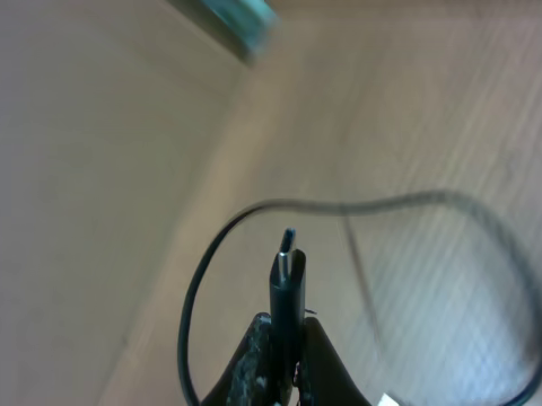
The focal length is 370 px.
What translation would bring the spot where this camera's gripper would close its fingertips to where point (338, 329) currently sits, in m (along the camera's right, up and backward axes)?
(0.045, -0.062, -0.181)

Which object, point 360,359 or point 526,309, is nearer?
point 526,309

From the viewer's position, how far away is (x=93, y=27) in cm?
34.0

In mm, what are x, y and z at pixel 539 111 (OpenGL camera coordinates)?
(172, 59, -221)

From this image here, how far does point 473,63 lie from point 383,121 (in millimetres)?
77

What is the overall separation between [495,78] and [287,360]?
0.258m

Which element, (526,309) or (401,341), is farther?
(401,341)

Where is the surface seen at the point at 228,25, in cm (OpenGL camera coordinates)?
(-4.8, 20.6, -42.6)

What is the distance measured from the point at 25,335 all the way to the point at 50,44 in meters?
0.286

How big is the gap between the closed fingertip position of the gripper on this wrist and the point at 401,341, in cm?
18.0

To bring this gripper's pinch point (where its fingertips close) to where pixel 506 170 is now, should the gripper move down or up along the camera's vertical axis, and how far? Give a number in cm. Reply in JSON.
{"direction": "up", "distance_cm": 5.5}

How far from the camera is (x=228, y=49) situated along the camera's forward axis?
1.427ft

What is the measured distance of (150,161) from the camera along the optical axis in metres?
0.418

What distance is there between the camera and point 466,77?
0.258 m

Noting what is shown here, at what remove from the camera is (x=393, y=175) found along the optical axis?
10.91 inches

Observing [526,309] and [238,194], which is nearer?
[526,309]

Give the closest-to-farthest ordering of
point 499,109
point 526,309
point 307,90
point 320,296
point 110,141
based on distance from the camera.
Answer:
point 526,309 < point 499,109 < point 320,296 < point 307,90 < point 110,141

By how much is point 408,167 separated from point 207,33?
0.278 m

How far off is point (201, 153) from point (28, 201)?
179 millimetres

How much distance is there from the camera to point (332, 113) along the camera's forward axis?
33.3 cm

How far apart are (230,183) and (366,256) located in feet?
0.592

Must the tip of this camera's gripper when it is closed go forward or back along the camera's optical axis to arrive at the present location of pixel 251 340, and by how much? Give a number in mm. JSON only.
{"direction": "back", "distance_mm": 18}

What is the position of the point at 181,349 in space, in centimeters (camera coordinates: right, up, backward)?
(-9.2, -15.1, -38.5)

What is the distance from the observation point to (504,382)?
0.200m

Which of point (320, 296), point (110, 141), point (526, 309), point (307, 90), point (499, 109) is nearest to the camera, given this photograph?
point (526, 309)

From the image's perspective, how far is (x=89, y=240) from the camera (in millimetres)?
402

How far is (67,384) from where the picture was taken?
43.7 cm
